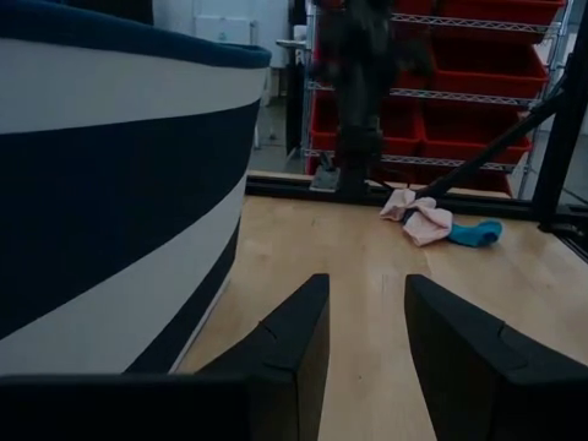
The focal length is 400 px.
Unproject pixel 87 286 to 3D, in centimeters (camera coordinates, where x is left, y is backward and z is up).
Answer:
(7.9, -16.0, -2.5)

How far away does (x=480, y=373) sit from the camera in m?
0.062

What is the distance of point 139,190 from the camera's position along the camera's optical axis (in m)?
0.175

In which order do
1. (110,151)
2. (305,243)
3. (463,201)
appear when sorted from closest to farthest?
(110,151), (305,243), (463,201)

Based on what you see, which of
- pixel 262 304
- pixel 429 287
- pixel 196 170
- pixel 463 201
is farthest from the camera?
pixel 463 201

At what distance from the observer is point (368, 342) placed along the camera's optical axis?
0.376m

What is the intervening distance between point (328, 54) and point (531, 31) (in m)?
0.697

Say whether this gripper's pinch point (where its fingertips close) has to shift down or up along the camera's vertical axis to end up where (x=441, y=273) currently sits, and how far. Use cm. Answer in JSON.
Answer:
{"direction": "down", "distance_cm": 5.0}

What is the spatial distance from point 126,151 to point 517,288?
1.581 ft

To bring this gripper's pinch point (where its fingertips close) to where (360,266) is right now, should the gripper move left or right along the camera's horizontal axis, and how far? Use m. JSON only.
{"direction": "right", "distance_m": 0.068}

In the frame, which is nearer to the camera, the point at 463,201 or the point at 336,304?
the point at 336,304

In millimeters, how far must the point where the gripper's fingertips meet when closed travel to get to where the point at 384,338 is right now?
297

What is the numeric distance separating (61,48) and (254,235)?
48.8 centimetres

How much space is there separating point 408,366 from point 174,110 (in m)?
0.287

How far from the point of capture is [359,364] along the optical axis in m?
0.347

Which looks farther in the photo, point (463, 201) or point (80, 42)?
point (463, 201)

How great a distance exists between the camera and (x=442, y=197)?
0.761 m

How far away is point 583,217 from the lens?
690 millimetres

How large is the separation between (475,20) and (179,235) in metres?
1.007

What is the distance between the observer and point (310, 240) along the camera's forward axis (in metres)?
0.589

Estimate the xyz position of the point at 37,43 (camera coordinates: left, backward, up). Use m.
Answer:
(0.068, -0.113, 0.047)

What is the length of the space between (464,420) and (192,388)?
5.5cm

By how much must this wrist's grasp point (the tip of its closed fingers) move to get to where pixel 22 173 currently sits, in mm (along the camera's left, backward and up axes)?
(98, -13, 34)

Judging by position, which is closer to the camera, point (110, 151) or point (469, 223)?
point (110, 151)

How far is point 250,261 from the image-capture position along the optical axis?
0.522 m

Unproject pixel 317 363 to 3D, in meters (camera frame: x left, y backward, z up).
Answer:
(-0.005, -0.079, -0.029)

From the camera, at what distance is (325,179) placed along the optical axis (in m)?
0.827
